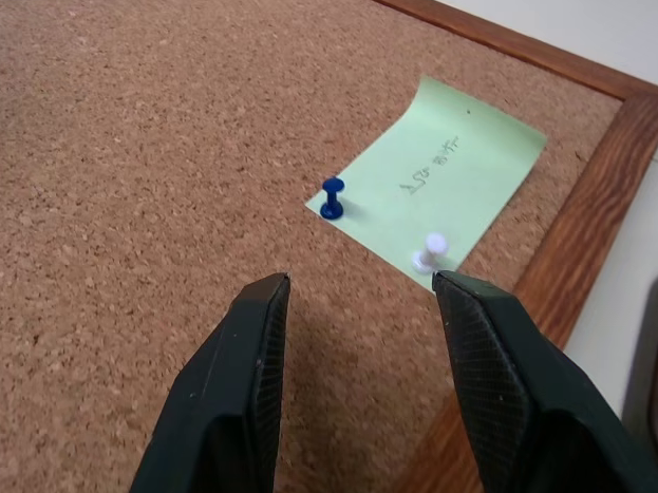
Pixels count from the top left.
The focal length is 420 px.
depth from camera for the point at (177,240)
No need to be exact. The depth of the point at (177,240) is 125 millimetres.
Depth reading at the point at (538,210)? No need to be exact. In this image, the depth of the point at (538,210) is roughly 140 millimetres.
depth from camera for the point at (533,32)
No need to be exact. Seen from the camera, the point at (533,32) lies at a depth of 216 millimetres.
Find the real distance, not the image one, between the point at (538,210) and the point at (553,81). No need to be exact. The Euclidean distance from the point at (538,210) to the point at (553,81) measures 79 millimetres.
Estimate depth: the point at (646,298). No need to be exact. Looking through the camera, the point at (646,298) is about 134 millimetres away.
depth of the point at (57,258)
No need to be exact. Seen from the camera, the point at (57,258) lies at a depth of 119 millimetres.
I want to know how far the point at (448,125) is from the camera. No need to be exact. The range from the camera to the point at (448,125) is 161 millimetres.
